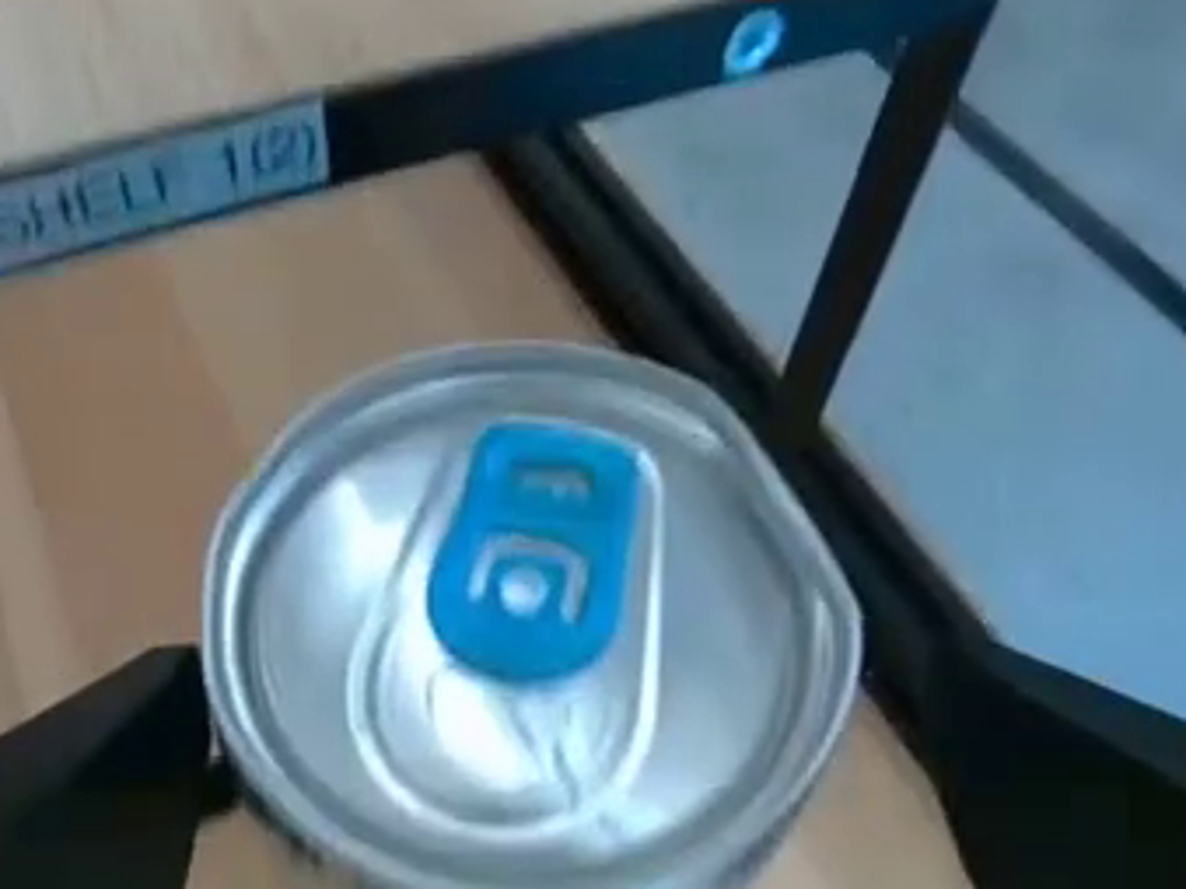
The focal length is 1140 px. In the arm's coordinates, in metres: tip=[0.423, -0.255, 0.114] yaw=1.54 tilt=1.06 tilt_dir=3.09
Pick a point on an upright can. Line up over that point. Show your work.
Upright can: at (526, 642)
Spot straight below the gripper: (561, 713)
Offset right in the image ≈ -0.005 m
Offset up in the image ≈ -0.003 m
Image right, in the arm's axes = (cos(yaw), sin(yaw)) = (cos(1.54), sin(1.54)) = (0.031, 1.000)
Image up, in the arm's axes = (-sin(yaw), cos(yaw)) = (-1.000, 0.031)
Move = offset right * image right + offset up * image up = -0.005 * (0.031, 1.000) + (-0.003) * (-1.000, 0.031) = (0.003, -0.005) m
Target = tip + move = (0.423, -0.255) + (0.003, -0.005) = (0.426, -0.260) m
Distance to move = sqrt(0.003^2 + (-0.005)^2) = 0.006 m
Lined up before moving (within 0.02 m)? 0.006 < 0.02, so yes
